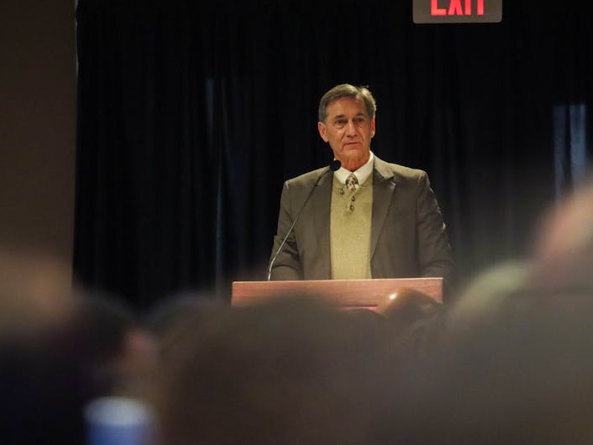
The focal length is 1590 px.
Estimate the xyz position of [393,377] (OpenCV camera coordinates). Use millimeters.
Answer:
(44, 71, 729)

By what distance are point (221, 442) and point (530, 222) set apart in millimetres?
7902

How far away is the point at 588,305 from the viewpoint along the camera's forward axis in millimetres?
693

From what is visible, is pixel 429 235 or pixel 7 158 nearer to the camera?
pixel 429 235

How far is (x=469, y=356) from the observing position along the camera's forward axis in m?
0.71

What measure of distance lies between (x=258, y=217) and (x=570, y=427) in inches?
322

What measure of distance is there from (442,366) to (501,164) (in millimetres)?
8003

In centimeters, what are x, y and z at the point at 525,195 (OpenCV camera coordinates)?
(123, -14, 856)

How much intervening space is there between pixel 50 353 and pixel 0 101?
330 inches

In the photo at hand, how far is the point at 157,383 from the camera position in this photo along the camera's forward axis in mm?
726

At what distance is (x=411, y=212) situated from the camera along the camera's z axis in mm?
5872

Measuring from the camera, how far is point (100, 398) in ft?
2.43

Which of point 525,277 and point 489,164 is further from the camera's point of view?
point 489,164

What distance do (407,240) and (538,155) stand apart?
9.79 feet

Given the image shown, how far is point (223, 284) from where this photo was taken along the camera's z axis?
877 centimetres

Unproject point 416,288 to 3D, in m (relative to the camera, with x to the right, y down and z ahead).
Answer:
(0.23, 0.13, 3.04)

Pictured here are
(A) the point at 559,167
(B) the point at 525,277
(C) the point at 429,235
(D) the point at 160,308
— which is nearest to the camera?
(B) the point at 525,277

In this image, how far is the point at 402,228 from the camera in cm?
579

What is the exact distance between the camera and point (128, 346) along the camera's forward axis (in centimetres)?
75

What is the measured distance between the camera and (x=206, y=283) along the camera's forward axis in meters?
8.90

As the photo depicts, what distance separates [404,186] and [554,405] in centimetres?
525

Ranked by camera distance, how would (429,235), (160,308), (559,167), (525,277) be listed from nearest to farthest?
1. (525,277)
2. (160,308)
3. (429,235)
4. (559,167)
